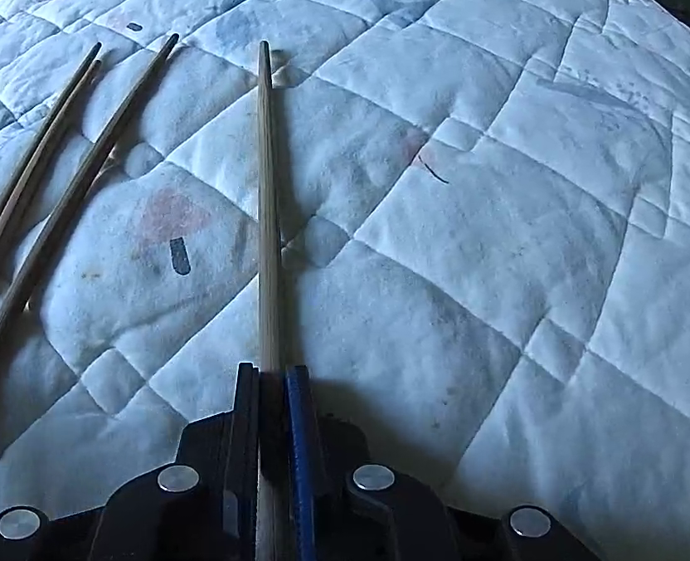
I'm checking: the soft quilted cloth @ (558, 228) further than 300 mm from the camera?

no

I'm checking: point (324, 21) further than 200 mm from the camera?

yes

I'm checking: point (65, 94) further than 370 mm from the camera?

no

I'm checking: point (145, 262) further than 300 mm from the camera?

no

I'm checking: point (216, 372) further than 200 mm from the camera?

no

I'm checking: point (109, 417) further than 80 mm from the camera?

yes

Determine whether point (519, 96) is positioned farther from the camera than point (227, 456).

yes

